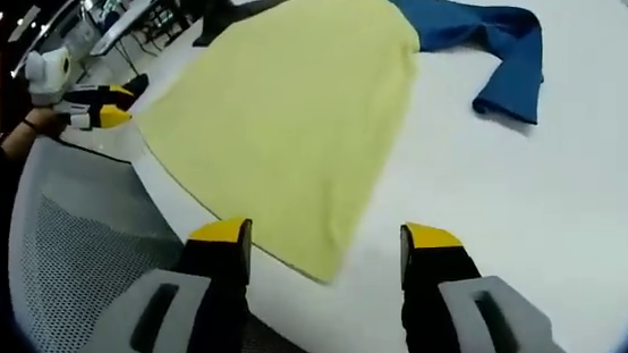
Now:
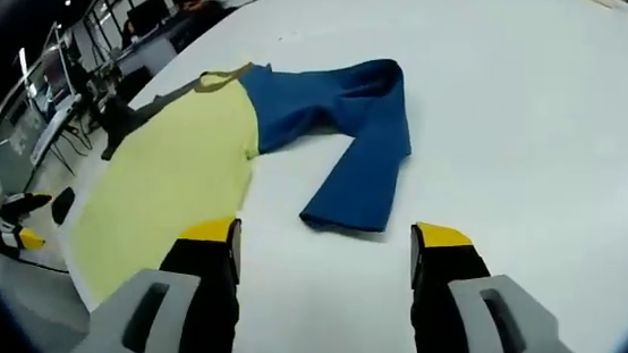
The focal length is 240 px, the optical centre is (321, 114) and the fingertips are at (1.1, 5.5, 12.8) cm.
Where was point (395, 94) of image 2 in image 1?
[533, 37]
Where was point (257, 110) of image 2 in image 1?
[408, 17]
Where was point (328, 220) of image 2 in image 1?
[498, 106]
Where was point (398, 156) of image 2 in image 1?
[540, 77]
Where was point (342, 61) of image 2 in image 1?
[477, 2]
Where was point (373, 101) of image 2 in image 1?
[516, 36]
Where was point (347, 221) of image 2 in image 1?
[513, 110]
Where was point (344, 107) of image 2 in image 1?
[495, 33]
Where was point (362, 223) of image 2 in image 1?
[523, 113]
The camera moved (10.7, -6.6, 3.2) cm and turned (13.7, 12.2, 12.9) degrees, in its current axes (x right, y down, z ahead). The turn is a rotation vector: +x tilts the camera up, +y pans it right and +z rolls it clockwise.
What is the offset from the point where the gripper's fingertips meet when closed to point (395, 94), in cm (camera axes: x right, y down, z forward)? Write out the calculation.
Same point in image 1: (533, 37)
Lens distortion: too large to triangulate
Depth: about 21.8 cm
Right of the camera: about 6.9 cm
Down from the camera: about -1.8 cm
Offset = (right, down, depth) - fingertips = (6.9, -1.8, 21.8) - (1.1, 5.5, 12.8) = (5.8, -7.3, 9.0) cm
Between the fingers? no
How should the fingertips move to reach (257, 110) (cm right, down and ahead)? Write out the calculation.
Same point in image 1: (408, 17)
Lens distortion: too large to triangulate
Depth: about 29.7 cm
Right of the camera: about -8.1 cm
Down from the camera: about -0.4 cm
Offset = (right, down, depth) - fingertips = (-8.1, -0.4, 29.7) - (1.1, 5.5, 12.8) = (-9.2, -5.9, 16.9) cm
Between the fingers? no
